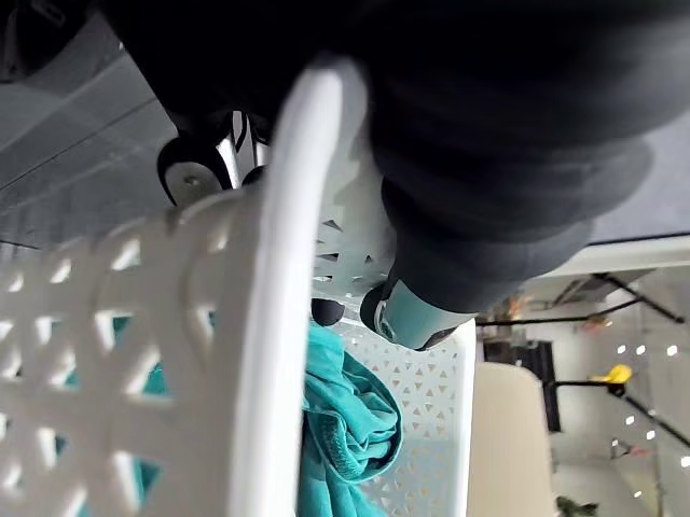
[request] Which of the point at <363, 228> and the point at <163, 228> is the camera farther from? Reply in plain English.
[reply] Seen from the camera, of the point at <363, 228> and the point at <163, 228> the further one is the point at <363, 228>.
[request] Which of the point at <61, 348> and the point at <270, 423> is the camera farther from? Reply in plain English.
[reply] Seen from the camera, of the point at <61, 348> and the point at <270, 423> the further one is the point at <61, 348>.
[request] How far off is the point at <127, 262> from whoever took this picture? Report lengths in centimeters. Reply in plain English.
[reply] The point at <127, 262> is at a depth of 7.1 centimeters.
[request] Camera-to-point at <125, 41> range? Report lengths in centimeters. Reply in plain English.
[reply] Relative to the camera, the point at <125, 41> sits at a depth of 6.8 centimeters.
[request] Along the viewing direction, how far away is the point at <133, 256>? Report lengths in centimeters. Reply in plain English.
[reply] In camera coordinates, the point at <133, 256> has a depth of 7.1 centimeters.
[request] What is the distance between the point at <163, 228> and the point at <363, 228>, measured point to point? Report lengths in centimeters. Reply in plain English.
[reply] The actual distance between the point at <163, 228> and the point at <363, 228> is close to 5.0 centimeters.
